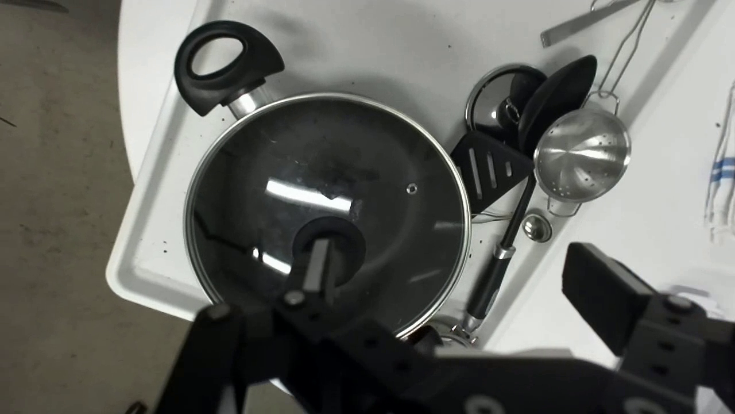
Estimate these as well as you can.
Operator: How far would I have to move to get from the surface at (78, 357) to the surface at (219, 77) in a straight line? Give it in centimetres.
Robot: 157.4
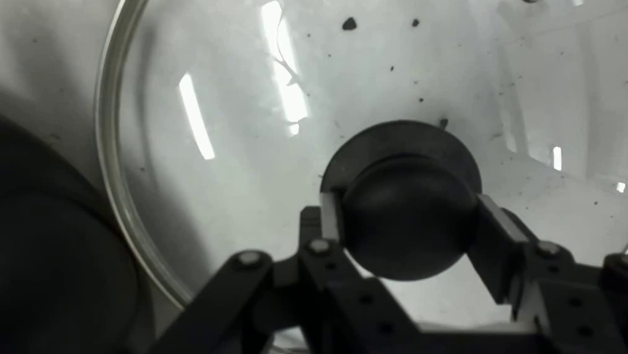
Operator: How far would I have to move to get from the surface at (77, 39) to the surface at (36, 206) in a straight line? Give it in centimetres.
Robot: 8.3
